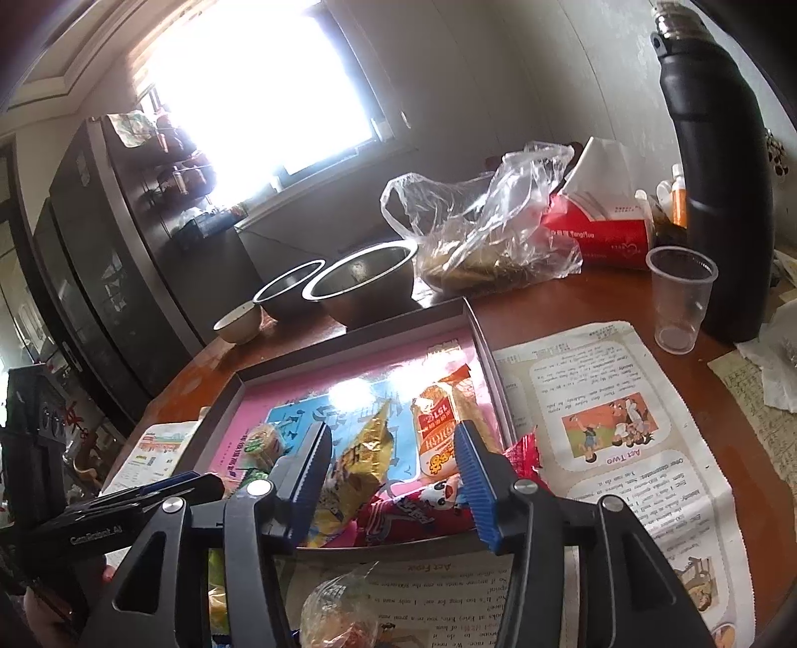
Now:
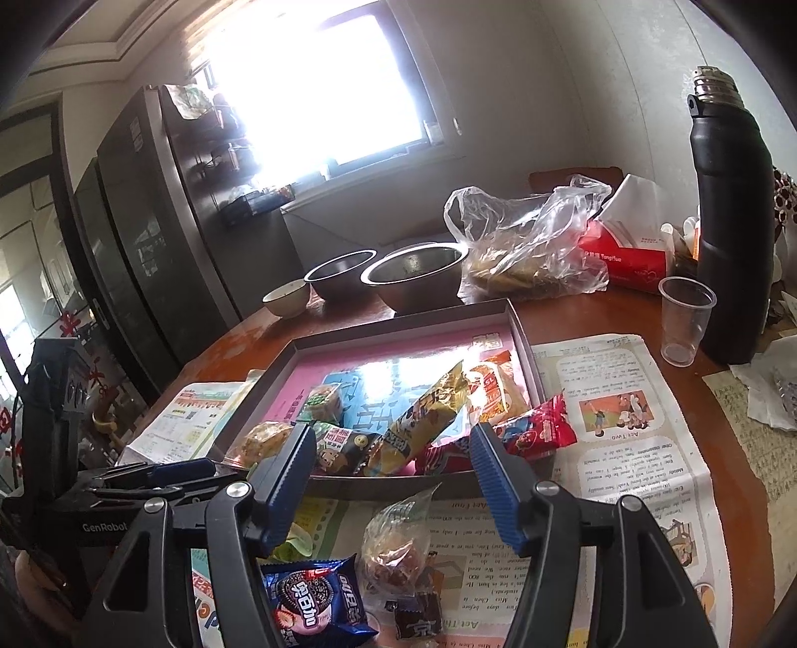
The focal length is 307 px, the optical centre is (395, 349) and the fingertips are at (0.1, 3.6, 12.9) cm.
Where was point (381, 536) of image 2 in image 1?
[314, 624]
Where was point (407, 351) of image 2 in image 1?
[356, 373]
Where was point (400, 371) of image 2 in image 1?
[347, 399]
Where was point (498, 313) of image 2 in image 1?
[456, 316]
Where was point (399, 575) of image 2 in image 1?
out of view
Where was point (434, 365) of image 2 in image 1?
[383, 390]
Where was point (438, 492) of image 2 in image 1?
[379, 565]
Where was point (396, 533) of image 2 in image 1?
[330, 619]
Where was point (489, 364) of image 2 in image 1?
[443, 386]
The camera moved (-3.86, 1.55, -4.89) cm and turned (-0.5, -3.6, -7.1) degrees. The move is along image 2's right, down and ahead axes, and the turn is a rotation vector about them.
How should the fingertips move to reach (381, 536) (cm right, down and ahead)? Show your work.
Match in image 1: (314, 624)
Lens distortion: too large to triangulate
Estimated depth ≈ 14.7 cm
Right of the camera ≈ -0.7 cm
Down from the camera ≈ 10.4 cm
From the fingertips = (right, down, depth) − fingertips = (-0.7, 10.4, 14.7) − (0.1, 3.6, 12.9) = (-0.8, 6.8, 1.8) cm
Is that point where the fingertips would close? no
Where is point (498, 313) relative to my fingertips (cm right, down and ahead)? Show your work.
Match in image 1: (456, 316)
Lens distortion: too large to triangulate
Estimated depth ≈ 34.8 cm
Right of the camera ≈ 12.3 cm
Down from the camera ≈ -4.2 cm
From the fingertips = (right, down, depth) − fingertips = (12.3, -4.2, 34.8) − (0.1, 3.6, 12.9) = (12.2, -7.8, 21.9) cm
Is that point where the fingertips would close? no
